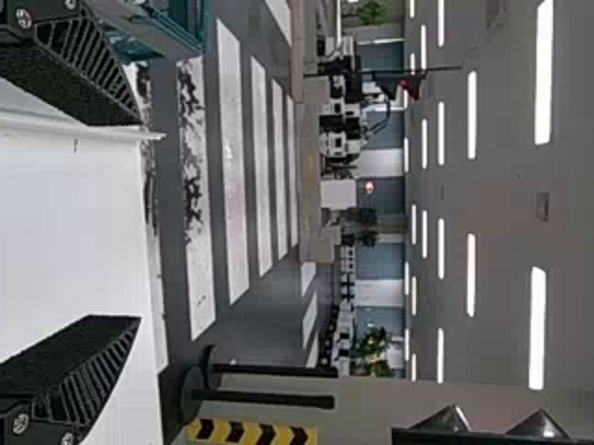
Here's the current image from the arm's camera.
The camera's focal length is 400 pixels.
Q1. what is distance between point x=249, y=93 and point x=388, y=234
In centimetres, please.
A1. ~1026 cm

Q2. Is the camera more than 580 cm away from point x=388, y=234?
A2. yes

Q3. Between point x=173, y=88 and point x=249, y=93, which is nearer the lens?
A3. Point x=173, y=88, by the look of it.

Q4. How far does point x=466, y=175 lie from the point of view of this shot? In centimetres, please.
A4. Roughly 642 cm.

Q5. what depth is point x=266, y=39 at
In centimetres, please.
A5. That's 461 cm.

Q6. Report the depth value at point x=477, y=360. In centimetres, please.
A6. The camera is 591 cm from point x=477, y=360.

